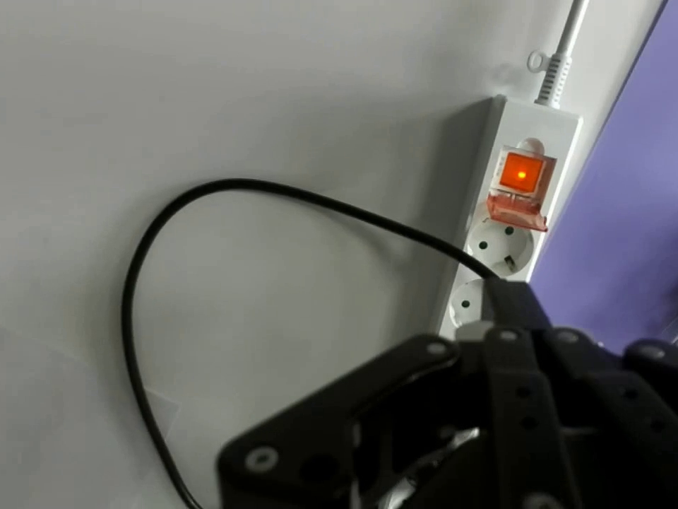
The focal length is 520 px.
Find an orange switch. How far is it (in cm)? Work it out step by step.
Location: (521, 172)
Opposite edges: (503, 168), (539, 177)
Size in pixels = sqrt((539 - 503)**2 + (177 - 168)**2) = 37 px
True size ~ 2.2 cm
Distance = focal length * true size / size in pixels = 520 * 2.2 / 37 = 30.9 cm
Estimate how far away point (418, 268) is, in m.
0.36
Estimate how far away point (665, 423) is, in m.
0.09
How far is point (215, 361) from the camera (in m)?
0.39
